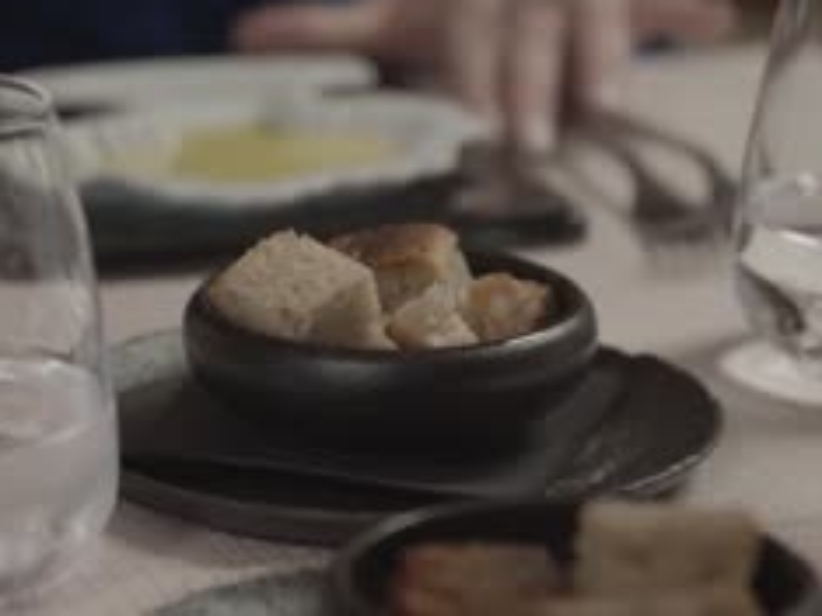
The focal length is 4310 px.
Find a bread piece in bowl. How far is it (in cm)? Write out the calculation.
Location: (302, 292)
Opposite edges: (222, 274), (379, 313)
Apparent size = √((379 − 222)² + (313 − 274)²) = 162 px
Real size ≈ 4.5 cm
Depth = focal length × real size / apparent size = 4310 × 4.5 / 162 = 119.7 cm
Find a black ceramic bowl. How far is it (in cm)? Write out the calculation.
Location: (400, 379)
Opposite edges: (201, 383), (589, 365)
Apparent size = √((589 − 201)² + (383 − 365)²) = 388 px
Real size ≈ 10.7 cm
Depth = focal length × real size / apparent size = 4310 × 10.7 / 388 = 118.9 cm
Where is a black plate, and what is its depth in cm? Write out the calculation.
Location: (351, 488)
Opposite edges: (127, 460), (715, 439)
Apparent size = √((715 − 127)² + (460 − 439)²) = 588 px
Real size ≈ 16.5 cm
Depth = focal length × real size / apparent size = 4310 × 16.5 / 588 = 120.9 cm
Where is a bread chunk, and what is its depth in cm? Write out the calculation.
Location: (662, 547)
Opposite edges: (575, 551), (760, 544)
Apparent size = √((760 − 575)² + (551 − 544)²) = 185 px
Real size ≈ 4.6 cm
Depth = focal length × real size / apparent size = 4310 × 4.6 / 185 = 107.2 cm
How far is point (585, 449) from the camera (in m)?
1.224
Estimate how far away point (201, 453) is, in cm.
120.8
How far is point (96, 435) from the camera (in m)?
1.133
